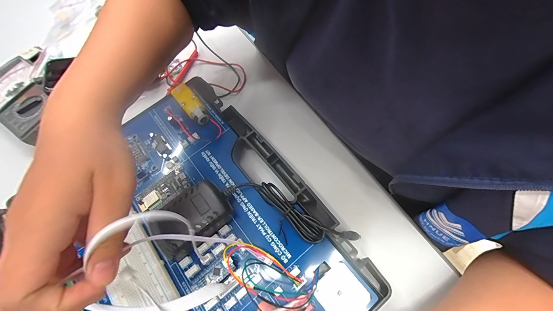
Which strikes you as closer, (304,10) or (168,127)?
(304,10)

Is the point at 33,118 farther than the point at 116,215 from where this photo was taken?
Yes

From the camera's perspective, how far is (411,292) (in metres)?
0.264

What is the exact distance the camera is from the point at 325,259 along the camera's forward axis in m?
0.250

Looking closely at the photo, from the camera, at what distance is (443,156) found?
18.7cm

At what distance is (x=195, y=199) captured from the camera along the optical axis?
0.250 metres

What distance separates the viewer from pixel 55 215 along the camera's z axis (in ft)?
0.454

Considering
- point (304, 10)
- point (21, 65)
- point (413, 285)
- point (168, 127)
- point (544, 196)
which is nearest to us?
point (544, 196)

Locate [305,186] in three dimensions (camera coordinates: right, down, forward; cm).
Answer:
(3.3, 3.5, 27.9)

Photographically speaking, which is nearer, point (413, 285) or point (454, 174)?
point (454, 174)

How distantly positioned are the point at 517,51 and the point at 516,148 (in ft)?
0.181

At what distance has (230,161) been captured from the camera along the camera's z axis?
0.994ft

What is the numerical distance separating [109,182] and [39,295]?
0.066 m

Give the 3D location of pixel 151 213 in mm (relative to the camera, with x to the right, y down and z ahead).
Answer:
(-83, 39, 164)

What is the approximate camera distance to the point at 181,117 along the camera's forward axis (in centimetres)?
32.5

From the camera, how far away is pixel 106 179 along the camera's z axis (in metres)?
0.156

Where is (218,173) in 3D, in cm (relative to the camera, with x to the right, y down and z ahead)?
(-7.0, 2.1, 29.7)

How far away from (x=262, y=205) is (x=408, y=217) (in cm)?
17.6

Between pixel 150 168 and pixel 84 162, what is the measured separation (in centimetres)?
16.0

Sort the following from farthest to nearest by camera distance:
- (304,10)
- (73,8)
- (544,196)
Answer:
(73,8) > (304,10) > (544,196)

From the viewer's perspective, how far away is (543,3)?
120 mm

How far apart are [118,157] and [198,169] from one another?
0.135m

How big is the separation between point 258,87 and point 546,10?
1.036ft
